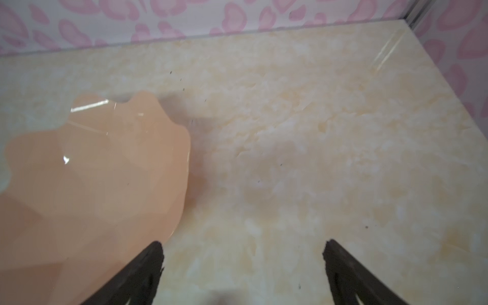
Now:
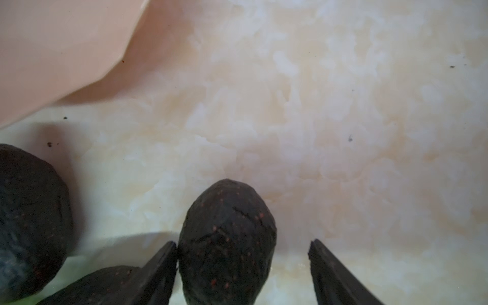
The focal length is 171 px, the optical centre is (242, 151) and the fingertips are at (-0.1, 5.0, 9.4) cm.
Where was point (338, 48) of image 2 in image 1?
[287, 215]
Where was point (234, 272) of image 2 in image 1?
out of view
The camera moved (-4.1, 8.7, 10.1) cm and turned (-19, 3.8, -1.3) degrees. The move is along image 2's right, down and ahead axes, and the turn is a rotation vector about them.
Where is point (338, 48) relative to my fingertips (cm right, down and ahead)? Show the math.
In image 1: (287, 215)
Lens distortion: small, but non-square pixels can throw off triangulation
Estimated depth ≈ 15.1 cm
Right of the camera ≈ 8.5 cm
Down from the camera ≈ -8.5 cm
From the fingertips = (right, down, depth) - fingertips = (8.5, -8.5, 15.1) - (-0.1, 5.0, 9.4) = (8.6, -13.5, 5.7) cm
Between the fingers? no
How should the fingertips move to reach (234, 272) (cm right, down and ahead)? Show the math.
In image 1: out of view, so can't triangulate
Estimated depth ≈ 7.6 cm
Right of the camera ≈ -0.4 cm
Down from the camera ≈ 5.1 cm
From the fingertips = (right, down, depth) - fingertips = (-0.4, 5.1, 7.6) - (-0.1, 5.0, 9.4) = (-0.3, 0.1, -1.8) cm
Between the fingers? yes
